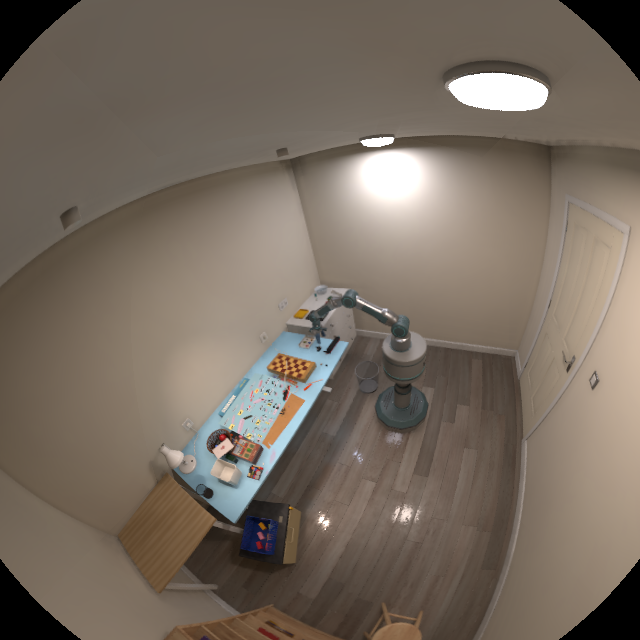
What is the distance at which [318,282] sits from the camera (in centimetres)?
313.7

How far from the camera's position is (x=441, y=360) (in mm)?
2666

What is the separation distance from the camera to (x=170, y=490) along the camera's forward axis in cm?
121.7

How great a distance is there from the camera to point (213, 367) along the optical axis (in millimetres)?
1809

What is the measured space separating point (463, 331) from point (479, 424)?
115.2 cm

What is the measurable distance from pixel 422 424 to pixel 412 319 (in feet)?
4.250

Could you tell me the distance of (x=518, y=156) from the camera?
4.021 ft

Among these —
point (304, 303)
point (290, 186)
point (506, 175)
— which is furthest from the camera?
point (304, 303)

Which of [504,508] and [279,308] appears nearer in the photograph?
[504,508]

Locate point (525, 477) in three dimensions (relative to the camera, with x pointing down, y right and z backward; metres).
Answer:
(1.337, 1.745, -1.186)

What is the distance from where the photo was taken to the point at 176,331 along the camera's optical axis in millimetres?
1486

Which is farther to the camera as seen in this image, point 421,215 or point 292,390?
point 421,215

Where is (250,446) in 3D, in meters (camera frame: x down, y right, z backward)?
(0.860, -0.473, -1.435)

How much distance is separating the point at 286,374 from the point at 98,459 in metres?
1.648

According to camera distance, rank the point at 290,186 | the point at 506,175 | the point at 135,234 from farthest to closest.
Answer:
the point at 290,186 → the point at 506,175 → the point at 135,234

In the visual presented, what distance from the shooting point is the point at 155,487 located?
122.8 centimetres

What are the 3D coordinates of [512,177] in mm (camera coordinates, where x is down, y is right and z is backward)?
(-1261, 1704, -1375)

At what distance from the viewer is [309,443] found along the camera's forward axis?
2196mm

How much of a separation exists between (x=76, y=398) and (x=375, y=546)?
7.558ft

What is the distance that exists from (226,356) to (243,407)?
0.462 meters

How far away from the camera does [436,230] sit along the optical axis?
2.073m

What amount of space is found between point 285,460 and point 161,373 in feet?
4.721
